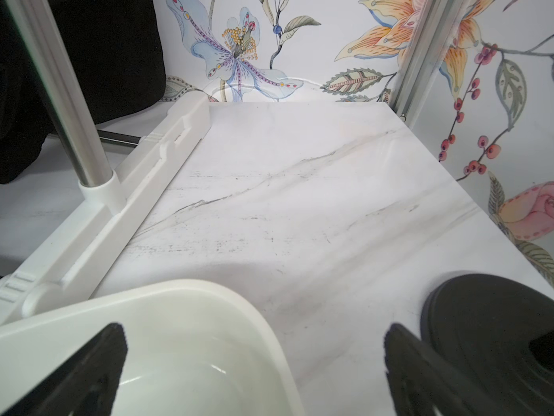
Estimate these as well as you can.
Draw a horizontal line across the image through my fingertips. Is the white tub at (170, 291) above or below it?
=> Above
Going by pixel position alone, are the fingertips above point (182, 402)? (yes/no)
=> Yes
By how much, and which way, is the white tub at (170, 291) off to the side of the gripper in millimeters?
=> 43 to the left
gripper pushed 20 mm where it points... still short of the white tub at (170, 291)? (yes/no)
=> Yes
